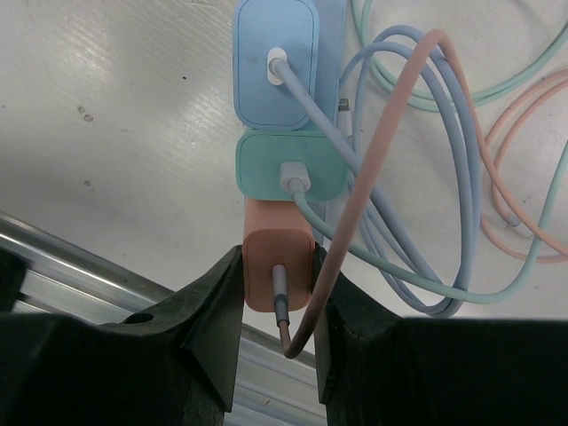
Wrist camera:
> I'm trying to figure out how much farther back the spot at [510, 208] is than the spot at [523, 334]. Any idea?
Roughly 17.7 cm
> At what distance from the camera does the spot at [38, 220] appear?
Roughly 21.1 cm
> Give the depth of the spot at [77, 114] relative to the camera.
Roughly 18.5 cm
